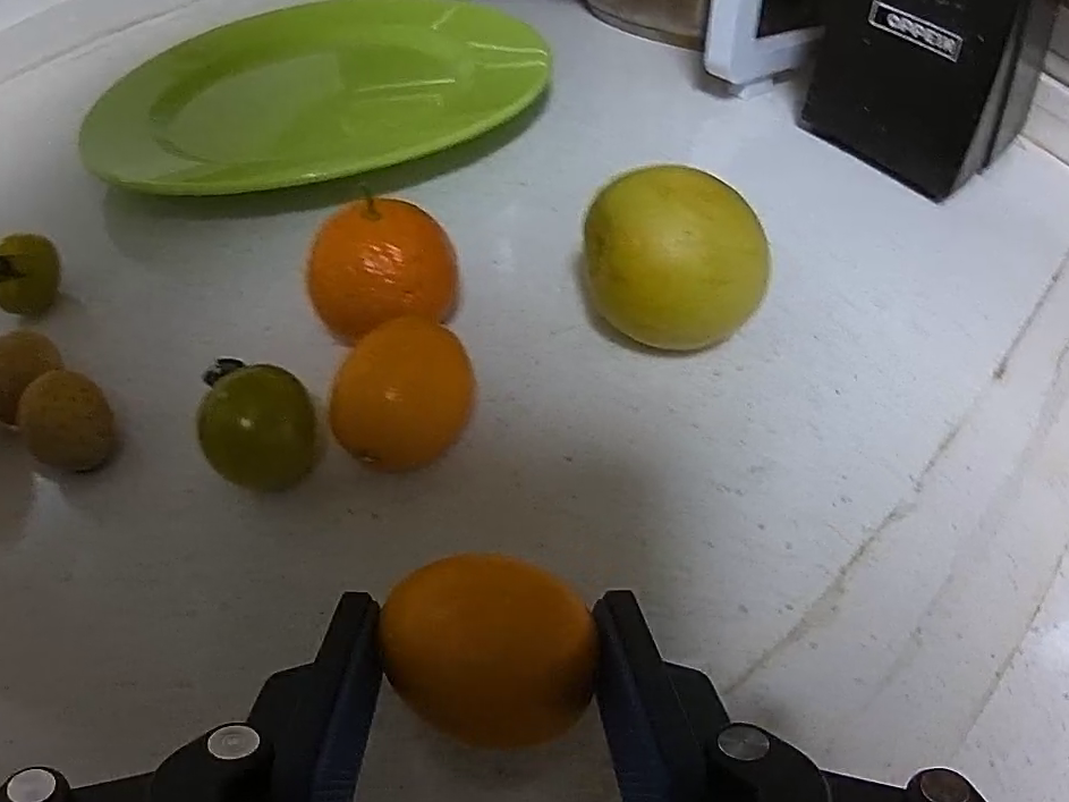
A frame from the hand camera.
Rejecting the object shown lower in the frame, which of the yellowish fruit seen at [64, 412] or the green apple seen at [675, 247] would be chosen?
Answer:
The green apple
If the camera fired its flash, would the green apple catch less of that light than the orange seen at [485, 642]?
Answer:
Yes
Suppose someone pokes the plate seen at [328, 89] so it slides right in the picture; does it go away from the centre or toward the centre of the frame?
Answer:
Toward the centre
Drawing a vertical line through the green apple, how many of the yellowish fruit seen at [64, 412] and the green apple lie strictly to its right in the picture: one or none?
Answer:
None
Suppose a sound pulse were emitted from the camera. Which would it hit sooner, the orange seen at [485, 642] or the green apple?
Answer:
The orange
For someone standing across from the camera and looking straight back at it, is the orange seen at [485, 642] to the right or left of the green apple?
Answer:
Right
